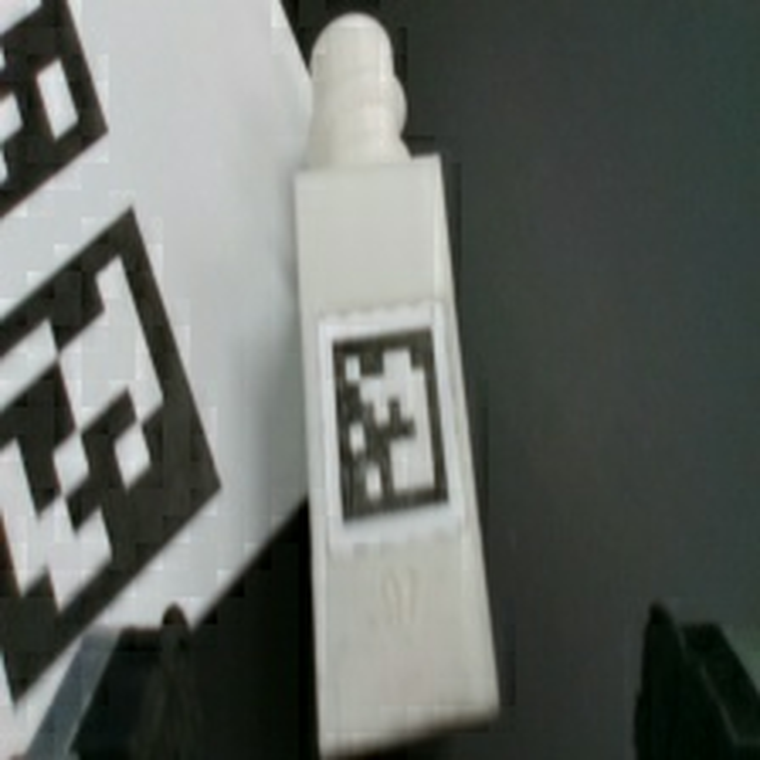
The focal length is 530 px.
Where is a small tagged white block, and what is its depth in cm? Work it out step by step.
Location: (402, 619)
Endpoints: (307, 386), (460, 379)
Size in pixels = sqrt((460 - 307)^2 + (386 - 379)^2) = 153 px
Real size: about 2.9 cm
Distance = focal length * real size / size in pixels = 530 * 2.9 / 153 = 10.0 cm
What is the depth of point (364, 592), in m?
0.09
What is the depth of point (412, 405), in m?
0.10
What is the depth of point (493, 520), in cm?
12.9
